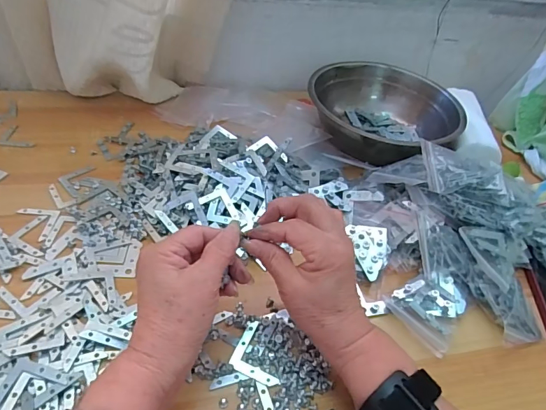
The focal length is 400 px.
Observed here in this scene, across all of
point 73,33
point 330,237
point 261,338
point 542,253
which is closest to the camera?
point 330,237

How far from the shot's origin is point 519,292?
382 mm

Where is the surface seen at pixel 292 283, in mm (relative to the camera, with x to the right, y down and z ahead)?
(14, 56, 285)

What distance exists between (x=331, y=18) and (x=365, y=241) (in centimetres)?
38.4

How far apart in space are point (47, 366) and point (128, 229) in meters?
0.15

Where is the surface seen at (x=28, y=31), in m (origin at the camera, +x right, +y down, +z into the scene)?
(-0.316, -0.225, 0.513)

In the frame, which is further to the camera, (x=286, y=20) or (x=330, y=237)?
(x=286, y=20)

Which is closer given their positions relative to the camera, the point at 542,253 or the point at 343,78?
the point at 542,253

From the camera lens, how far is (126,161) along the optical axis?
490 millimetres

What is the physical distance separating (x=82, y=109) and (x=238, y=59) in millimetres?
249

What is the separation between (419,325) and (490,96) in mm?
583

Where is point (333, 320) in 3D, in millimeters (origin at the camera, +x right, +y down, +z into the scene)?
(43, 81, 279)

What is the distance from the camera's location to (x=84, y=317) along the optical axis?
1.098ft

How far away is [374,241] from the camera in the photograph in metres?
0.41

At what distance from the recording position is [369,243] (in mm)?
412

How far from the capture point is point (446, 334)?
356mm

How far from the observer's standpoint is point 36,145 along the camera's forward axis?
50.9 centimetres

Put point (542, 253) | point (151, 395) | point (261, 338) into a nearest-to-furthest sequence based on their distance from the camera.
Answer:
point (151, 395) < point (261, 338) < point (542, 253)

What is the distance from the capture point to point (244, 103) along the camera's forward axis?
61.1 centimetres

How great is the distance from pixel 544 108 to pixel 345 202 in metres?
0.38

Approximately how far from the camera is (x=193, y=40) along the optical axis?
22.62 inches

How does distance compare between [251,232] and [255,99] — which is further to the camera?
[255,99]

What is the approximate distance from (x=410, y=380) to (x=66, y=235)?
0.34 metres
